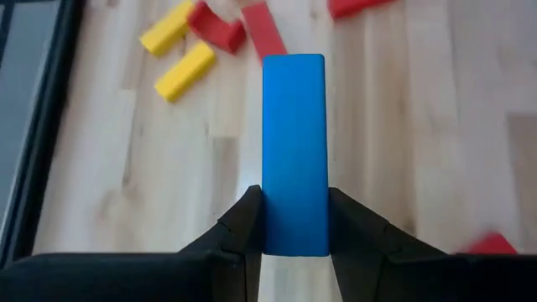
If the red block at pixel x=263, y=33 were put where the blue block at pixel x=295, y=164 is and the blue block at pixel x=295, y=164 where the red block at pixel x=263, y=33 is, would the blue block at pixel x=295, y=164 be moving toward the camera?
no
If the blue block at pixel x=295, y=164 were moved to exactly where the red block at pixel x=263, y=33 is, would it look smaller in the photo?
yes
